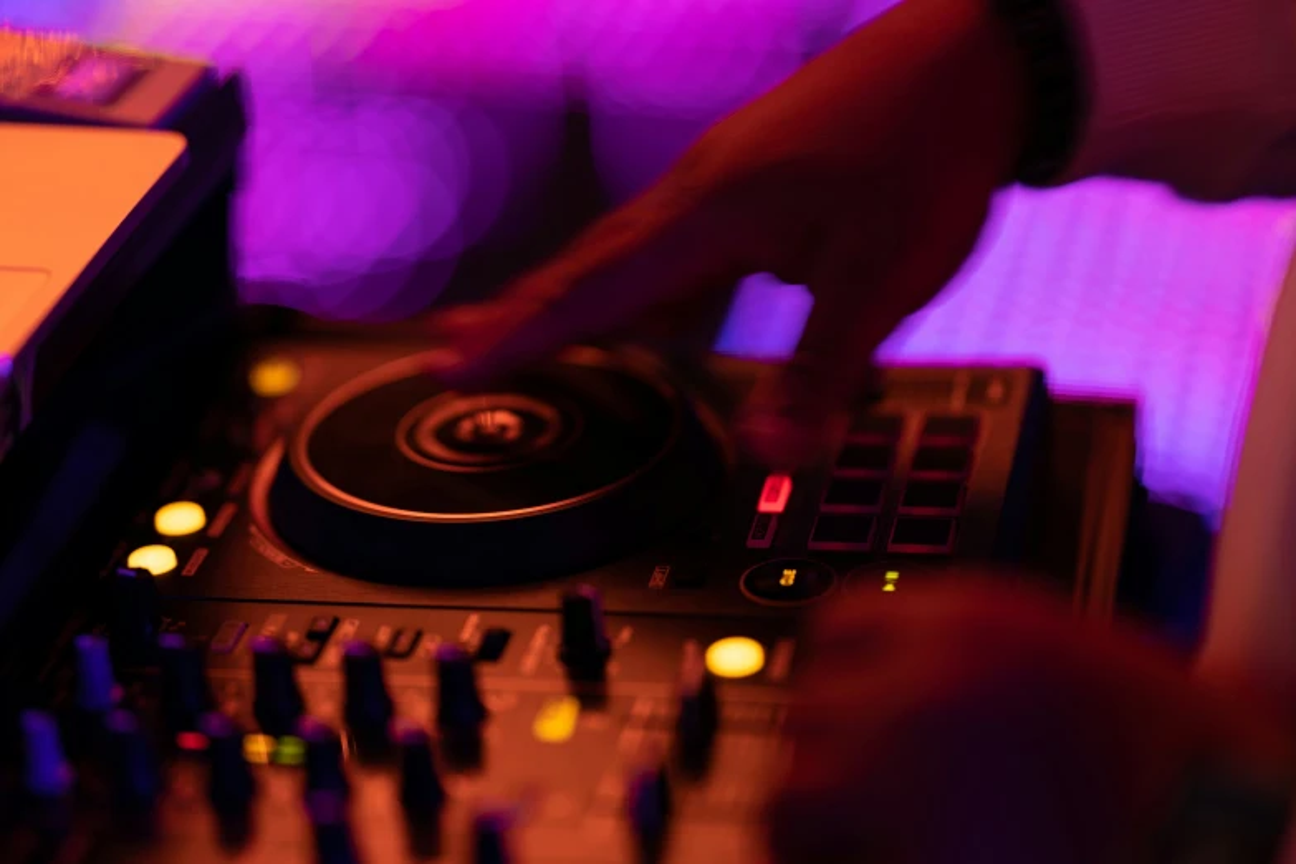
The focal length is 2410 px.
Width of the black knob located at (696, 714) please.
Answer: 1.2 centimeters
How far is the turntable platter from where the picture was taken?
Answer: 76.7 centimeters
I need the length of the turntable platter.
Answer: 14.4 centimeters
